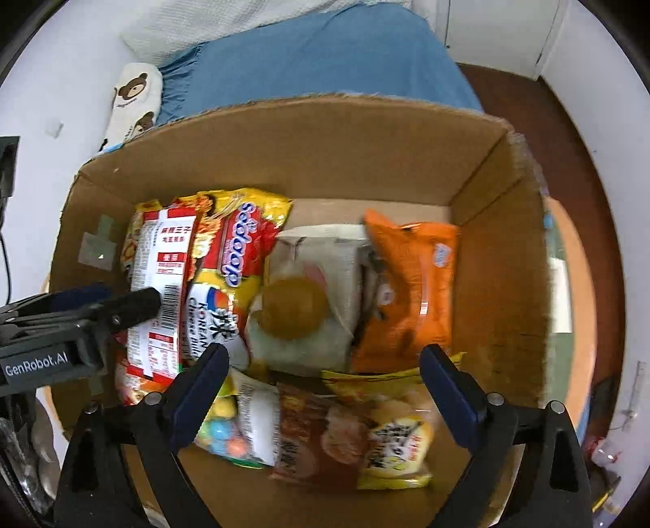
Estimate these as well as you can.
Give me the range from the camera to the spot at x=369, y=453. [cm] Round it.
13 centimeters

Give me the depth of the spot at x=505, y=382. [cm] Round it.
10 centimeters

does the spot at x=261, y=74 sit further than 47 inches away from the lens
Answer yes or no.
No

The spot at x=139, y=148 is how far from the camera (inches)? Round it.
5 inches

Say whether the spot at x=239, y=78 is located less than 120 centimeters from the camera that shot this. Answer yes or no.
Yes

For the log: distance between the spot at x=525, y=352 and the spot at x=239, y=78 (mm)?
1099 millimeters

